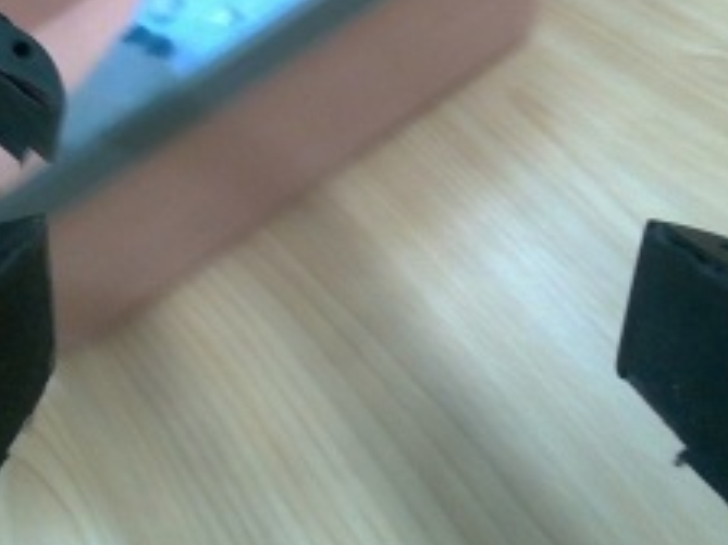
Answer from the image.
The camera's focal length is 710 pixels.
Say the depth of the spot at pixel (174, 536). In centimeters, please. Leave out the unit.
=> 21.5
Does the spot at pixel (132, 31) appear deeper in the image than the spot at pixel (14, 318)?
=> yes
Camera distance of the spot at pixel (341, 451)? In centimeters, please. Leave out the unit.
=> 22.1
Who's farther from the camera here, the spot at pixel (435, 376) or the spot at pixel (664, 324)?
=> spot at pixel (435, 376)
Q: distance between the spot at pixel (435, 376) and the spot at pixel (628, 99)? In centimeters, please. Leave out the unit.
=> 12.6
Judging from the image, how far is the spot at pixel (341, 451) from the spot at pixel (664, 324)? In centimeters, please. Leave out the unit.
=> 14.7
